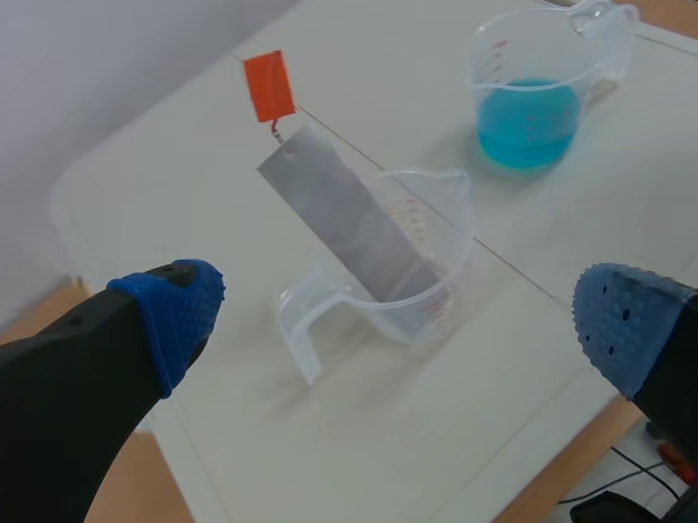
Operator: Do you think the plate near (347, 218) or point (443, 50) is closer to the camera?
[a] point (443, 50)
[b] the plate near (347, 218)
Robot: b
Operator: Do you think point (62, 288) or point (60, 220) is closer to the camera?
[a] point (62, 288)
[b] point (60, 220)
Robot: b
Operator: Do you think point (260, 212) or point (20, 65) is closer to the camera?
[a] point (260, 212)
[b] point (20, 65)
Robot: a
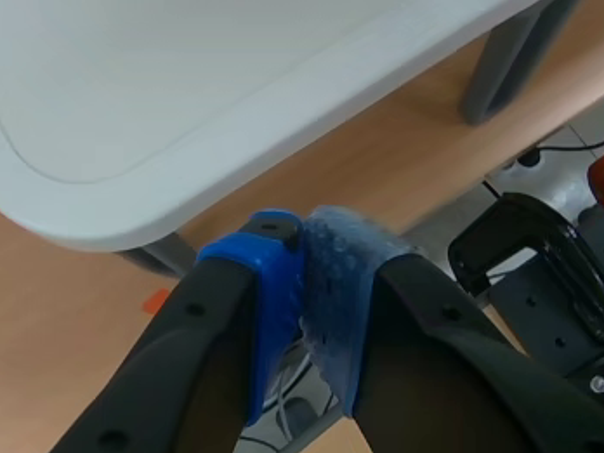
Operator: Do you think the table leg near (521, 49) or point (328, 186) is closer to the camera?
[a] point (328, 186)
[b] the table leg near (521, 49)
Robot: b
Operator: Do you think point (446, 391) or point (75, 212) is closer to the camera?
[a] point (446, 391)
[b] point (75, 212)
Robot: a
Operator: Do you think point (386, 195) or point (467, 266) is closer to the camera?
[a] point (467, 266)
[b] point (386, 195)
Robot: b
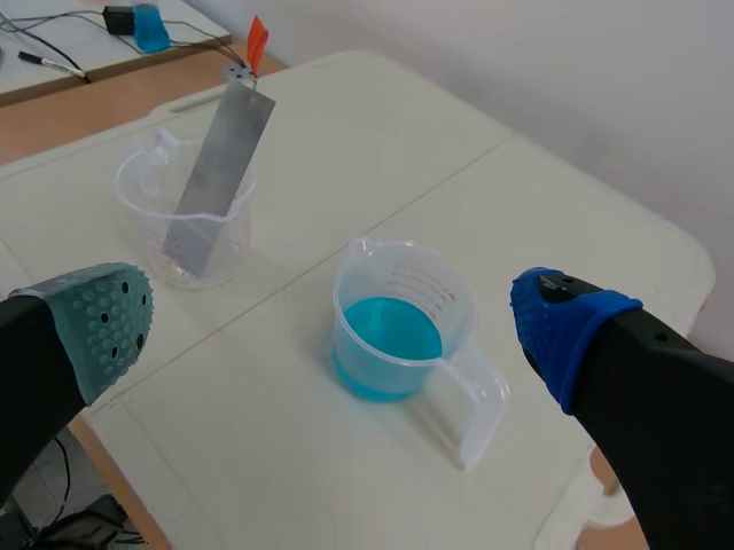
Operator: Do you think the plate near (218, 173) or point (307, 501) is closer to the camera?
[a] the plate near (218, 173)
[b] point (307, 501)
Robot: b
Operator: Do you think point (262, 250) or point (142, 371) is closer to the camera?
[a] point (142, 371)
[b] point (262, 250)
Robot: a
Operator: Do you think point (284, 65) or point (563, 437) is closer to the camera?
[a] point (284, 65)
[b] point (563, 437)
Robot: b
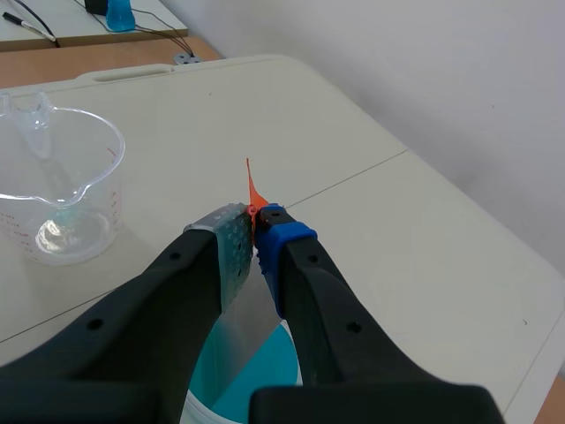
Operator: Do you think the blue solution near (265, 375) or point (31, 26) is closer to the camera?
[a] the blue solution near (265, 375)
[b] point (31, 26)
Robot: a
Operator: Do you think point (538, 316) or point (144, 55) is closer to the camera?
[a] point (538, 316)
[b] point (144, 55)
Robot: a
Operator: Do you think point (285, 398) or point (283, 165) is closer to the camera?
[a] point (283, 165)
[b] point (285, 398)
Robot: b
